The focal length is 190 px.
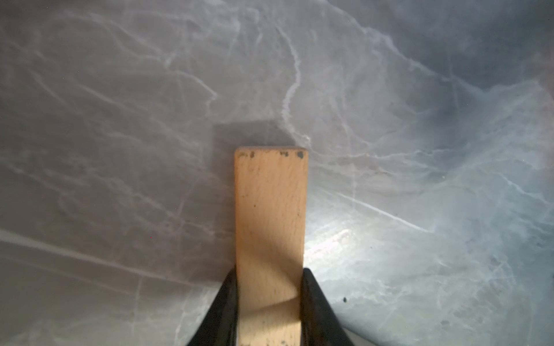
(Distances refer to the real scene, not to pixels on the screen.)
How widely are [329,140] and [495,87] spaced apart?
0.330ft

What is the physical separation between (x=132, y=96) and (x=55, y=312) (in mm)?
95

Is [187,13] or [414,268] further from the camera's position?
[414,268]

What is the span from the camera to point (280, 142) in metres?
0.09

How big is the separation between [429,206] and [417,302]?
58 mm

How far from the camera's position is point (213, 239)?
0.09 m

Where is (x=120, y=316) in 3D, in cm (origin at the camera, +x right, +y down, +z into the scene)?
(-7.0, 6.4, 9.0)

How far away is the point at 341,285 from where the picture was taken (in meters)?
0.11

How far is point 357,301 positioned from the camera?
0.11 m

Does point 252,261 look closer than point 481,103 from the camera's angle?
Yes

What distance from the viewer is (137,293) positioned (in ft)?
0.29

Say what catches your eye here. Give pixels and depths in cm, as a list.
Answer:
- pale wood block [271, 209]: 8.0 cm

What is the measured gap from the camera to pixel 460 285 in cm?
12.4

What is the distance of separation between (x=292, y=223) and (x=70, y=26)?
108 mm

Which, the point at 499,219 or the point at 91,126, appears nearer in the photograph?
the point at 91,126

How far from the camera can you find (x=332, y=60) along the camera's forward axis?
0.290 ft

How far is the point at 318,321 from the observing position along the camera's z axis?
2.52 inches

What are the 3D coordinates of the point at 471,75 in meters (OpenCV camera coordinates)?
(0.106, -0.047, 0.102)
